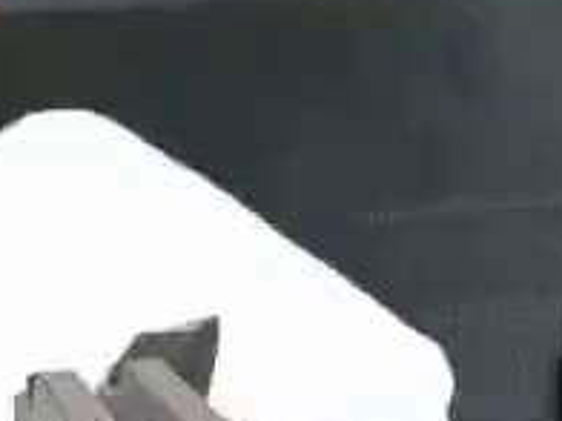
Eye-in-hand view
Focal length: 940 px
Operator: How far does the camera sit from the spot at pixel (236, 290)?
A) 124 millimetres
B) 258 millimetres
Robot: B)
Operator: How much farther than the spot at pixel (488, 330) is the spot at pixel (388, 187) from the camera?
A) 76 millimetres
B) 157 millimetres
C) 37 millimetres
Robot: C)
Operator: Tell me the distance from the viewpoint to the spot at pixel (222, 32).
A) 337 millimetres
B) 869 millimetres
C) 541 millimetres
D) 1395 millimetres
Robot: A)
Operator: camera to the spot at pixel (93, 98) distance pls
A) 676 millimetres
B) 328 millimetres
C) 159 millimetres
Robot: B)
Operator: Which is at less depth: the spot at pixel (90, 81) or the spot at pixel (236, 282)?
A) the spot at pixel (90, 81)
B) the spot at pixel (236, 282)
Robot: B)
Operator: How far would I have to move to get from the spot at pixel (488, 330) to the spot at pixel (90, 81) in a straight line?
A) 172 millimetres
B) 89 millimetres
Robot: A)
